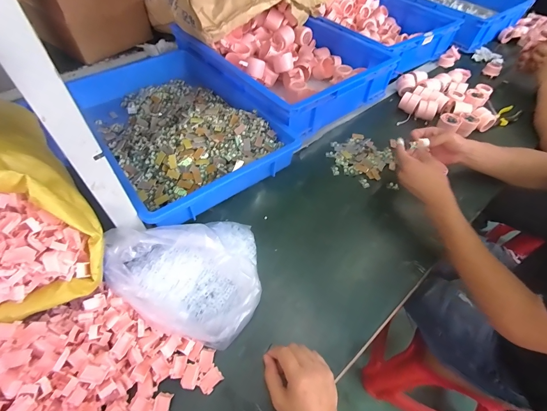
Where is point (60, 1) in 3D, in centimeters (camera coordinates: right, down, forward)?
(-62.4, -59.5, 83.0)

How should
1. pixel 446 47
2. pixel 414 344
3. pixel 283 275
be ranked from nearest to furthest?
pixel 283 275 → pixel 414 344 → pixel 446 47

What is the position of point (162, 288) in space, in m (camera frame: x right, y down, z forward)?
(-0.192, 0.144, 0.491)

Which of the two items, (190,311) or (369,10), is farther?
(369,10)

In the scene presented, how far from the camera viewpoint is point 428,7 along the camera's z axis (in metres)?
1.090

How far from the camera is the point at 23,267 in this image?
37.7 cm

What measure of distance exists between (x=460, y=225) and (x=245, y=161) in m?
0.435

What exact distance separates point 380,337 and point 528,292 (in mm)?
720

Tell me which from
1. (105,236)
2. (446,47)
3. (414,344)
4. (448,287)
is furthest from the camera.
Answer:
(446,47)

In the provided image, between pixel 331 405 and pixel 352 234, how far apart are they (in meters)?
0.314

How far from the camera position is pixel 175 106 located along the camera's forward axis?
0.784 meters

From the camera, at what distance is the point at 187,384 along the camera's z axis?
1.387ft

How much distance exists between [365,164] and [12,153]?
67.6 centimetres

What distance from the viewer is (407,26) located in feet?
3.649

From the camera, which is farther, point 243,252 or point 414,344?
point 414,344

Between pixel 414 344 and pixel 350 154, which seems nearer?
pixel 350 154

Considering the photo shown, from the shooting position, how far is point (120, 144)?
69.8 centimetres

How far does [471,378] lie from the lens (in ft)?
2.111

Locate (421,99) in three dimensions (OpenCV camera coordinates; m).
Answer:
(0.425, -0.305, 0.816)

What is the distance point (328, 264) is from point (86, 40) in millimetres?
1026

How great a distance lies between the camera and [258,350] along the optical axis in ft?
1.503

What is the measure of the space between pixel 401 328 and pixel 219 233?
35.40 inches

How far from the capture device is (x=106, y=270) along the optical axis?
0.462 meters
